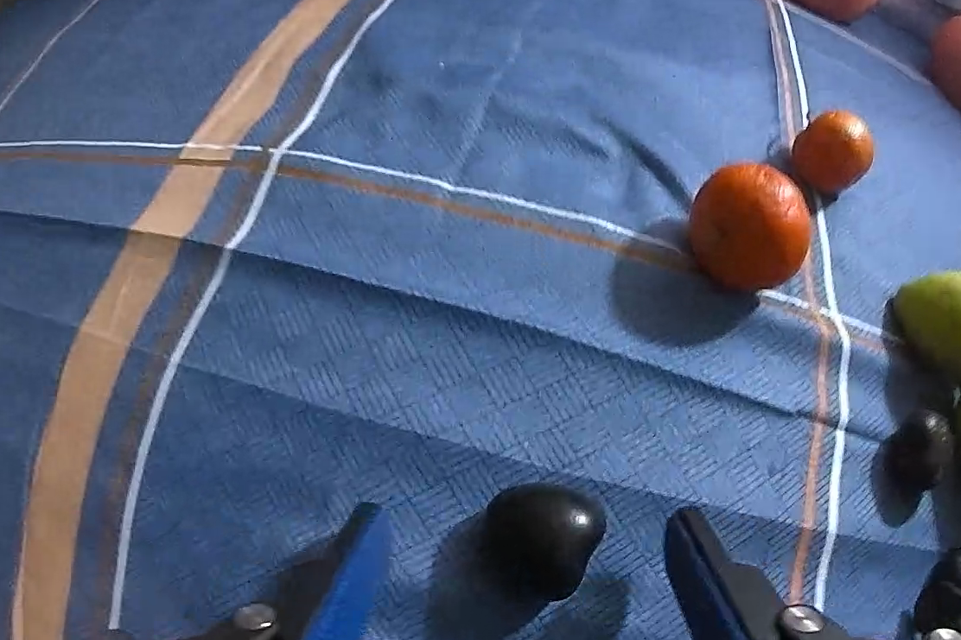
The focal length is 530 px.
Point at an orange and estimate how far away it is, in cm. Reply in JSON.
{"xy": [751, 218], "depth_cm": 13.7}
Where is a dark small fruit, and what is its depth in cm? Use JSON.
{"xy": [544, 534], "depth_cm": 11.3}
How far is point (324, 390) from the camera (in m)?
0.136
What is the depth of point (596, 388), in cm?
14.5
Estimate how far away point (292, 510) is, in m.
0.125
